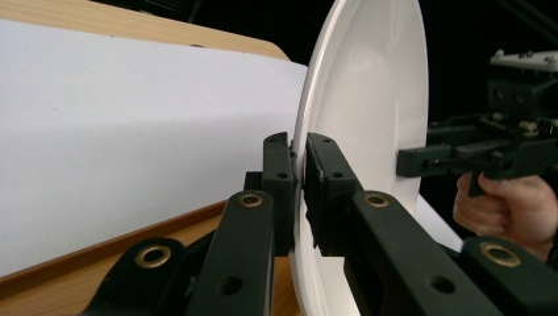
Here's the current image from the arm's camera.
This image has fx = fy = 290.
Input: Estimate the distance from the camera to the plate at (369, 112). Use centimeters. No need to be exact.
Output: 18 centimeters
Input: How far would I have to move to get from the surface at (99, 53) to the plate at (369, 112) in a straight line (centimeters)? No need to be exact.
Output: 27 centimeters
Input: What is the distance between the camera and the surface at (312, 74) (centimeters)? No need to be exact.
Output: 10 centimeters
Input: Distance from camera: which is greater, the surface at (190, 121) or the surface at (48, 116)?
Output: the surface at (190, 121)
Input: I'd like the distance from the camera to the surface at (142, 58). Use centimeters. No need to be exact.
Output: 32 centimeters
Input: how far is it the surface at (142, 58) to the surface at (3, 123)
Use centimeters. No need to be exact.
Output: 16 centimeters
